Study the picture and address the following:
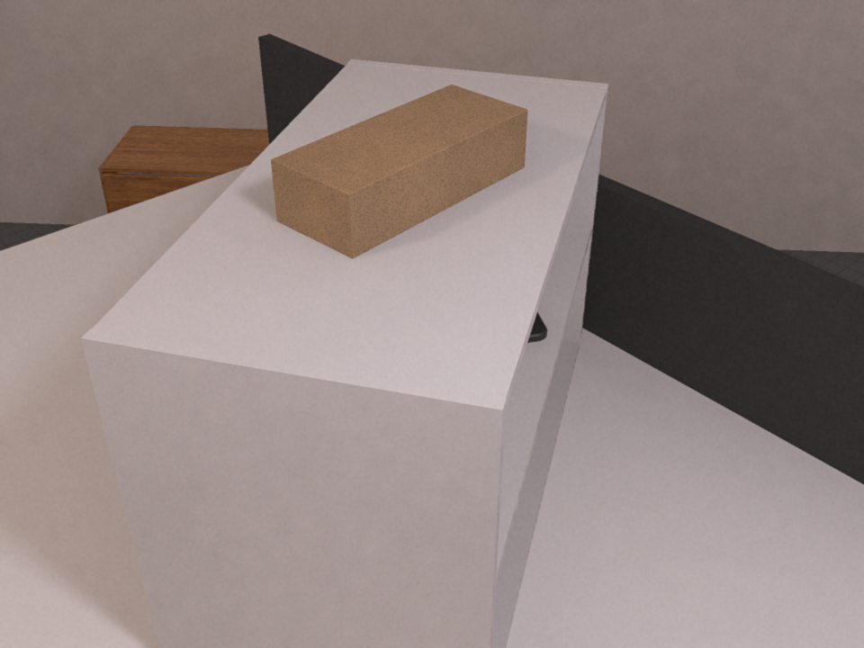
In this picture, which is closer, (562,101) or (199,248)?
(199,248)

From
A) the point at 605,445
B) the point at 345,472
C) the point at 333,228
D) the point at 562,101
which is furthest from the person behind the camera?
the point at 605,445

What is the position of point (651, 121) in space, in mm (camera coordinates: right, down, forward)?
(577, -535, 2574)

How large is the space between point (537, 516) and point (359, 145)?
0.375 meters

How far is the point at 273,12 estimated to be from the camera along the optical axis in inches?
97.58

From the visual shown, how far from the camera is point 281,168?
659 mm

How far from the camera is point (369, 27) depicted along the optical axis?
8.149 feet

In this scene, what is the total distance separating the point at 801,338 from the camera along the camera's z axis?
889 mm

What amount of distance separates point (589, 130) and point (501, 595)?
0.390 m

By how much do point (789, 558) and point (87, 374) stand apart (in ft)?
2.340

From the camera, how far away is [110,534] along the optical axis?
848mm

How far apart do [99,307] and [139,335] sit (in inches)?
23.71

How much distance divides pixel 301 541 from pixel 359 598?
57 millimetres

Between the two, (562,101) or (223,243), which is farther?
(562,101)

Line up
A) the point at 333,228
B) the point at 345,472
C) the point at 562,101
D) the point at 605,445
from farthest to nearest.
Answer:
the point at 605,445 > the point at 562,101 > the point at 333,228 > the point at 345,472

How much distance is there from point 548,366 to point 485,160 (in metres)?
0.179

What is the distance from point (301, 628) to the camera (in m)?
0.676

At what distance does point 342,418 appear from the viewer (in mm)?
554

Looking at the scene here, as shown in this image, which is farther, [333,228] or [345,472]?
[333,228]

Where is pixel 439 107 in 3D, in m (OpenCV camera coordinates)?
(0.006, -0.163, 0.736)

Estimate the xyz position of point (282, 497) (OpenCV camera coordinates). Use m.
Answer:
(-0.093, 0.107, 0.605)

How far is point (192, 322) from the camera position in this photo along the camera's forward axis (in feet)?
1.928

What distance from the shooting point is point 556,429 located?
947 mm
